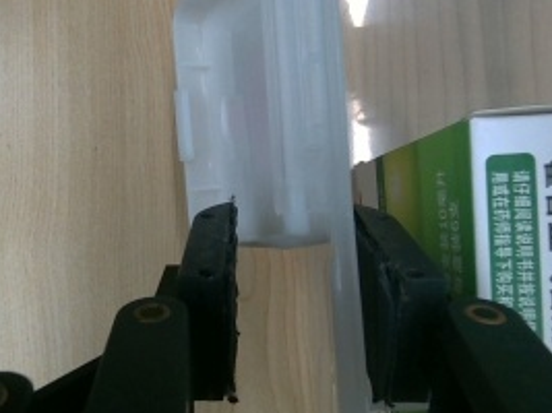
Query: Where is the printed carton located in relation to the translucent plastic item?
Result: To its right
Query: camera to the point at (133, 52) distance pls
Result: 17.4 cm
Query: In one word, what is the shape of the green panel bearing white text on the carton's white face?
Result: Rectangular
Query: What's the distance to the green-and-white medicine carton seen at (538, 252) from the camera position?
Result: 8.3 cm
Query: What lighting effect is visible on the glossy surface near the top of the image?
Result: Bright reflected glare
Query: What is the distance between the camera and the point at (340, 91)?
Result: 8.2 cm
